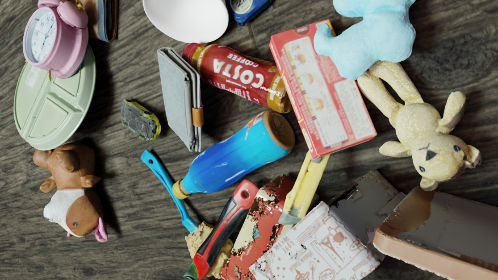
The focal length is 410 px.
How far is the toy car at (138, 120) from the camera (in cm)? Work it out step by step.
Opposite edges: (121, 105), (159, 135)
True span ≈ 8.2 cm
Span in pixels = √((159 − 121)² + (135 − 105)²) = 48 px
Distance = focal length × true span ÷ span in pixels = 410 × 8.2 ÷ 48 = 70.0 cm
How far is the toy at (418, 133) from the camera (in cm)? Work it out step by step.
Opposite edges: (389, 61), (430, 190)
True span ≈ 14.6 cm
Span in pixels = √((430 − 389)² + (190 − 61)²) = 135 px
Distance = focal length × true span ÷ span in pixels = 410 × 14.6 ÷ 135 = 44.3 cm
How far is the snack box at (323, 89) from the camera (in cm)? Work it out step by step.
Opposite edges: (299, 27), (345, 148)
True span ≈ 15.2 cm
Span in pixels = √((345 − 299)² + (148 − 27)²) = 129 px
Distance = focal length × true span ÷ span in pixels = 410 × 15.2 ÷ 129 = 48.3 cm
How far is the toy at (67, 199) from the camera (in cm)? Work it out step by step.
Opposite edges: (62, 145), (79, 237)
True span ≈ 18.3 cm
Span in pixels = √((79 − 62)² + (237 − 145)²) = 94 px
Distance = focal length × true span ÷ span in pixels = 410 × 18.3 ÷ 94 = 79.8 cm
